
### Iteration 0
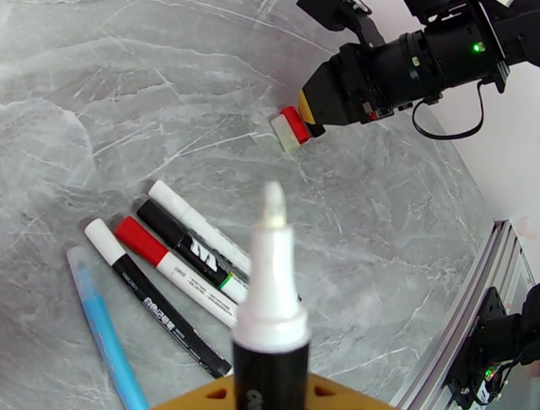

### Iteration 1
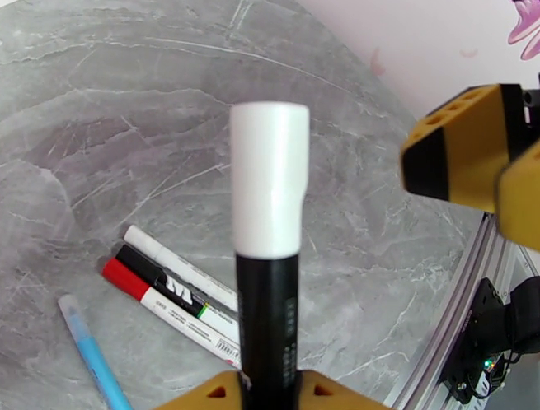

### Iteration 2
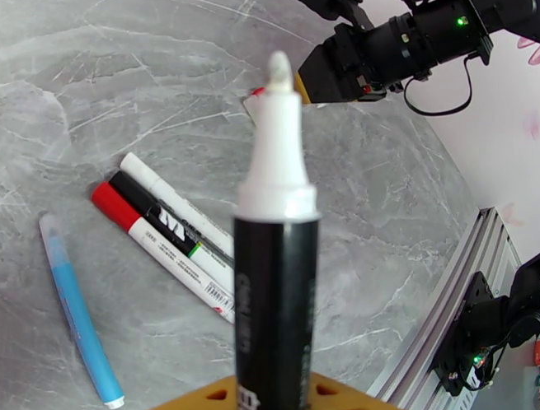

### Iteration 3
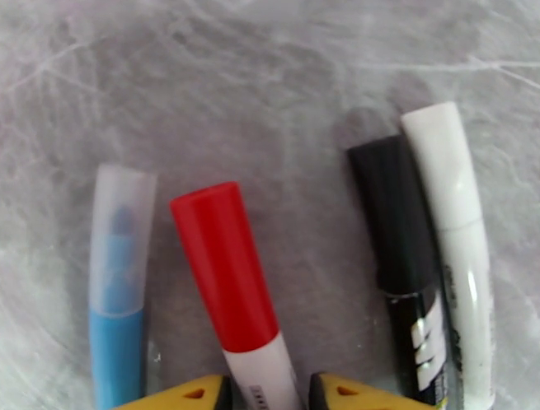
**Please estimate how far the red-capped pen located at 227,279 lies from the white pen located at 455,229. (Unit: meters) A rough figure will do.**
0.06 m

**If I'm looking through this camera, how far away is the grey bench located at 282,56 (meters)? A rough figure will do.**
0.08 m

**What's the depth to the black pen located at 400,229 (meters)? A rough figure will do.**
0.08 m

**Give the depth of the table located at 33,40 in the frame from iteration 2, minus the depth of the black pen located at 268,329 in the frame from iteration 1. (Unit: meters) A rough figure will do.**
0.17 m

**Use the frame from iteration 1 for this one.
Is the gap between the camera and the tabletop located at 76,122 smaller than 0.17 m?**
No

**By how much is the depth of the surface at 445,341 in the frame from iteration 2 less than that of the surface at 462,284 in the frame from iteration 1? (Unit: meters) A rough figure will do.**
0.07 m

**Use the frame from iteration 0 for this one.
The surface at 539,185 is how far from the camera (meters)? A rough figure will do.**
0.50 m

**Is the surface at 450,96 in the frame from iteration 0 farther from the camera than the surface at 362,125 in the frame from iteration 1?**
Yes

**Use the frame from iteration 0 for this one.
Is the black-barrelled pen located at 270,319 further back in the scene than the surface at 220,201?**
No

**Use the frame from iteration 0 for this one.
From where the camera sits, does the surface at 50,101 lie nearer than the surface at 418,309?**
Yes

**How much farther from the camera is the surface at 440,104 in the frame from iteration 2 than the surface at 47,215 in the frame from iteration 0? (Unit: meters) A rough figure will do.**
0.37 m

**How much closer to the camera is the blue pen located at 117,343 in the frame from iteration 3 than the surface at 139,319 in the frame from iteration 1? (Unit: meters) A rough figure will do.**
0.17 m

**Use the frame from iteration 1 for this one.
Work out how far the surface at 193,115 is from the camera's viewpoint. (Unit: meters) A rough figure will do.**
0.35 m

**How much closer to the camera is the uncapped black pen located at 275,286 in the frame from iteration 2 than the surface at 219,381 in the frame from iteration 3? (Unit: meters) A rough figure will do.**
0.03 m

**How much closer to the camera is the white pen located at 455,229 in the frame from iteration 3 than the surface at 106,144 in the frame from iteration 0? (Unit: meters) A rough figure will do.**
0.17 m

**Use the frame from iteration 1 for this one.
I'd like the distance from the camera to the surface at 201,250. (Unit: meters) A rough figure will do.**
0.29 m

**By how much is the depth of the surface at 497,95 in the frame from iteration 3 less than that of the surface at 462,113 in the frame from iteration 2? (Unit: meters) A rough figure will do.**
0.47 m

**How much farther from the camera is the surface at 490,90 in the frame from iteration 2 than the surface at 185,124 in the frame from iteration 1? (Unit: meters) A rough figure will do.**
0.16 m

